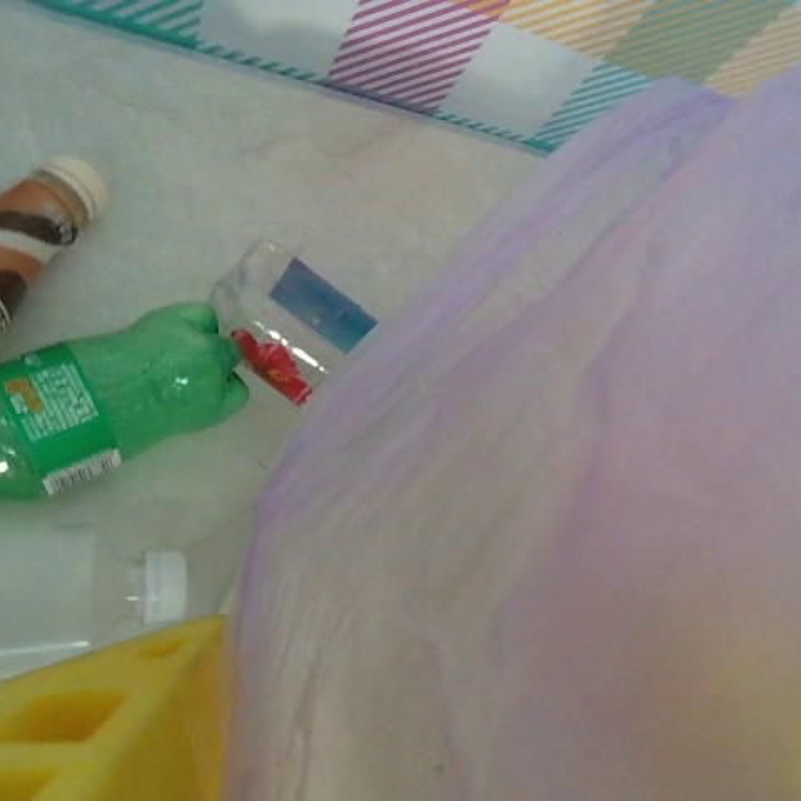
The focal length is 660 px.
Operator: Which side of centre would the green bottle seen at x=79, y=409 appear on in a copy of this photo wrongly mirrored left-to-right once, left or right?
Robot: right
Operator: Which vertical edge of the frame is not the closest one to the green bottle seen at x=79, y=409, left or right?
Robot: right
